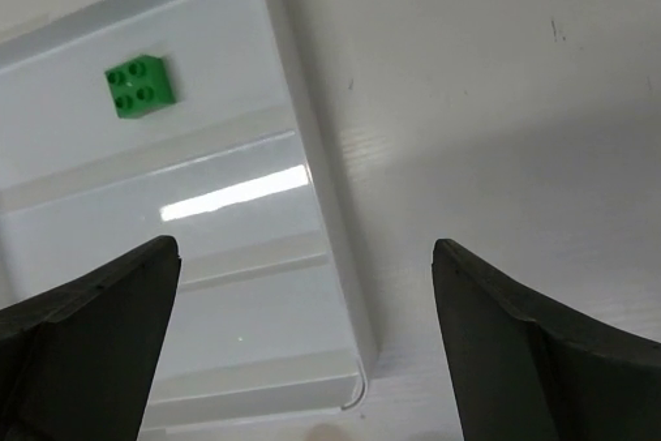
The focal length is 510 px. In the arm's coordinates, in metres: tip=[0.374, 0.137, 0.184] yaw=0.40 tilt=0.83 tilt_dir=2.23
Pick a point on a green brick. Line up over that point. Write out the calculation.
Green brick: at (138, 82)
Spot straight below the gripper: (391, 196)
Gap right in the image ~ -0.153 m
Gap up in the image ~ 0.069 m
Image right, in the arm's axes = (cos(yaw), sin(yaw)) = (cos(0.40), sin(0.40)) = (0.921, 0.389)
Image up, in the arm's axes = (-sin(yaw), cos(yaw)) = (-0.389, 0.921)
Move = gap right * image right + gap up * image up = -0.153 * (0.921, 0.389) + 0.069 * (-0.389, 0.921) = (-0.168, 0.004) m
Target = tip + move = (0.374, 0.137) + (-0.168, 0.004) = (0.206, 0.141) m
Length of the move = sqrt((-0.168)**2 + 0.004**2) = 0.168 m
Already lined up (within 0.02 m)? 0.168 >= 0.02, so no
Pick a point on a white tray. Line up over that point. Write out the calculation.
White tray: at (26, 187)
Spot straight below the gripper: (391, 196)
Gap right in the image ~ -0.263 m
Gap up in the image ~ 0.000 m
Image right, in the arm's axes = (cos(yaw), sin(yaw)) = (cos(0.40), sin(0.40)) = (0.921, 0.389)
Image up, in the arm's axes = (-sin(yaw), cos(yaw)) = (-0.389, 0.921)
Move = gap right * image right + gap up * image up = -0.263 * (0.921, 0.389) + 0.000 * (-0.389, 0.921) = (-0.242, -0.102) m
Target = tip + move = (0.374, 0.137) + (-0.242, -0.102) = (0.132, 0.035) m
Length of the move = sqrt((-0.242)**2 + (-0.102)**2) = 0.263 m
Already lined up (within 0.02 m)? 0.263 >= 0.02, so no
